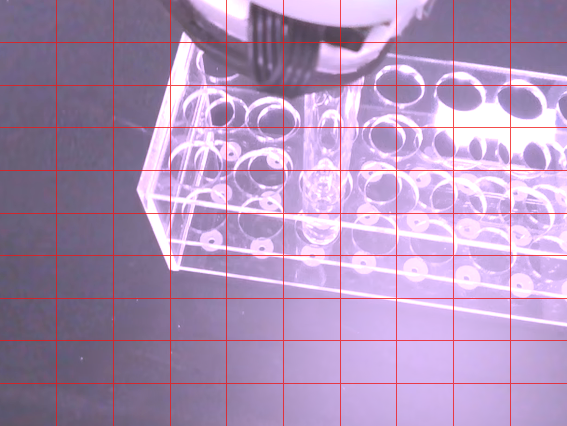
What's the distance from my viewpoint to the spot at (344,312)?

10 in

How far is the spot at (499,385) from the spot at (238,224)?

5 in

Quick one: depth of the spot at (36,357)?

10 in

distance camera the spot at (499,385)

10 in

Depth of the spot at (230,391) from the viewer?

10 in

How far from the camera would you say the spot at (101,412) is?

9 in

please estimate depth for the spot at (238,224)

11 in

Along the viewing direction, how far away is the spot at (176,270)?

10 in

